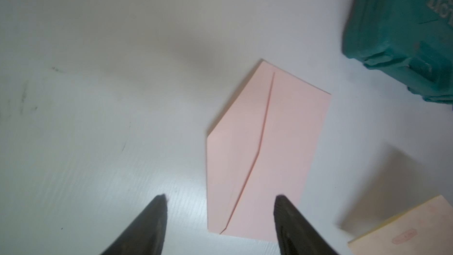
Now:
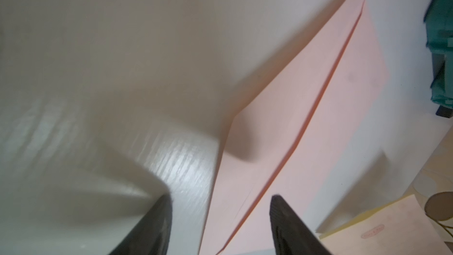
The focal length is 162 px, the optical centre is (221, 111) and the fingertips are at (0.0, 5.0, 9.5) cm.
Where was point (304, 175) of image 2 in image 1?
[280, 174]
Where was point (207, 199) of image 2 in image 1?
[204, 191]
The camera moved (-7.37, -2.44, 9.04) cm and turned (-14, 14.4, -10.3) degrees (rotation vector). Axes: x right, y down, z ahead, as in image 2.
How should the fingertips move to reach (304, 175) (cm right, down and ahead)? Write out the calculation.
Same point in image 1: (280, 174)
Lens distortion: small
Corrected for the turn = (280, 174) rotated by (14, -14.4, 10.3) degrees = (227, 135)
Disparity in x = 227 - 304 = -77 px
Pixels from centre = 227 - 221 = 6 px
Depth = (focal length × move right - pixels from centre × move ahead) / disparity = (162 × (-7.37) - 6 × 9.04) / (-77) = (-1193.94 - 54.24) / (-77) = -1248.18 / (-77) = 16.2 cm
Right of the camera ≈ 8.4 cm
Down from the camera ≈ 6.0 cm
From the fingertips = (right, down, depth) - fingertips = (8.4, 6.0, 16.2) - (0.0, 5.0, 9.5) = (8.4, 1.0, 6.7) cm
Between the fingers? no
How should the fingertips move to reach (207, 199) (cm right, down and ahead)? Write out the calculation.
Same point in image 1: (204, 191)
Lens distortion: small
Corrected for the turn = (204, 191) rotated by (14, -14.4, 10.3) degrees = (153, 142)
Disparity in y = 142 - 199 = -57 px
Pixels from centre = 142 - 111 = 31 px
Depth = (focal length × move down - pixels from centre × move ahead) / disparity = (162 × (-2.44) - 31 × 9.04) / (-57) = (-395.28 - 280.24) / (-57) = -675.52 / (-57) = 11.9 cm
Right of the camera ≈ -1.0 cm
Down from the camera ≈ 6.1 cm
From the fingertips = (right, down, depth) - fingertips = (-1.0, 6.1, 11.9) - (0.0, 5.0, 9.5) = (-1.0, 1.1, 2.4) cm
Between the fingers? no
